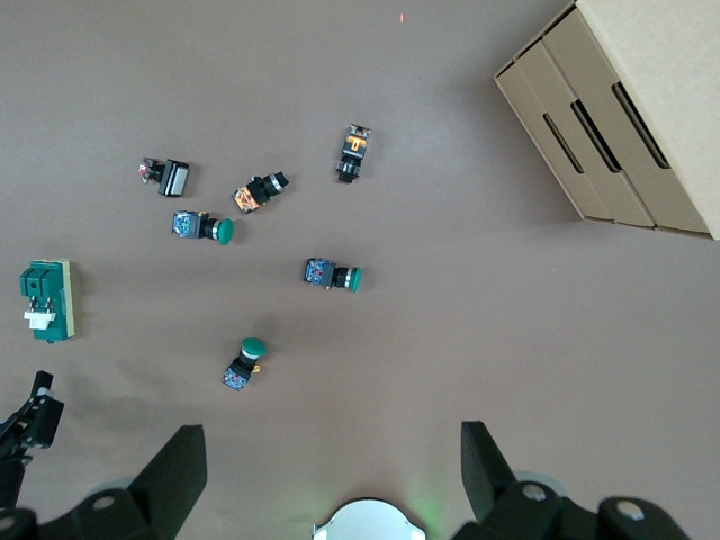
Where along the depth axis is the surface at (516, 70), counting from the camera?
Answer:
It's about 518 millimeters away.
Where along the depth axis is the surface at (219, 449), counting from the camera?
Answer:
It's about 713 millimeters away.
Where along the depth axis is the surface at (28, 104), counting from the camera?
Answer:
It's about 610 millimeters away.
